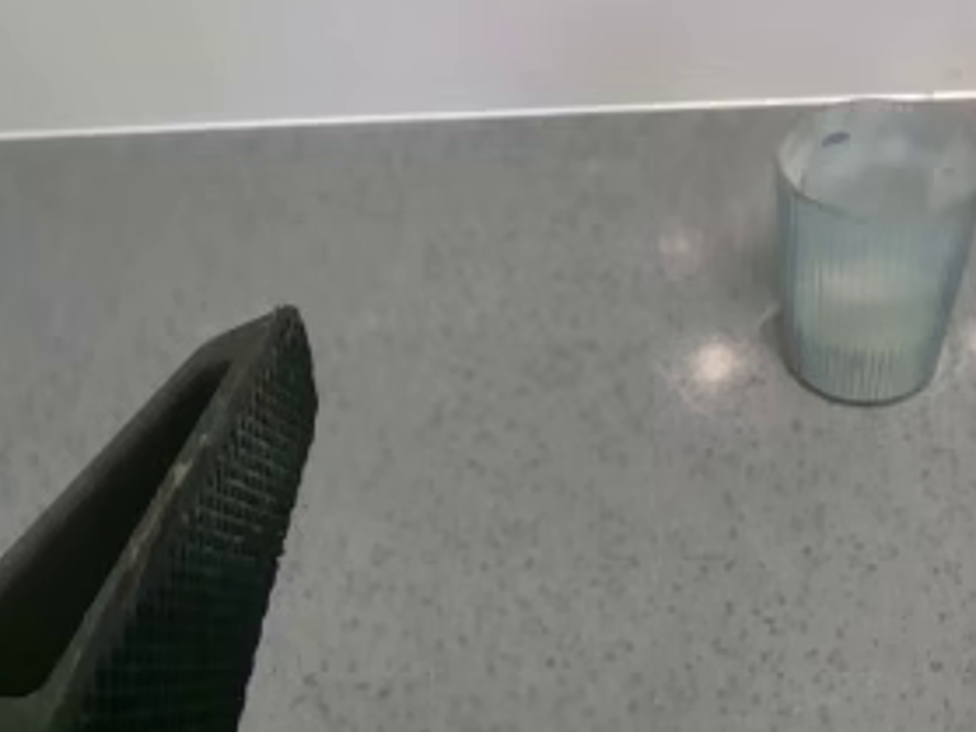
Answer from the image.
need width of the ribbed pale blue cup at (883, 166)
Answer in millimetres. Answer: It measures about 73 millimetres.
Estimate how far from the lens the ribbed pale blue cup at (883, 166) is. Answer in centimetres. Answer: Somewhere near 48.8 centimetres.
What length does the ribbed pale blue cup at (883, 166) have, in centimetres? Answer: Somewhere around 12.8 centimetres.
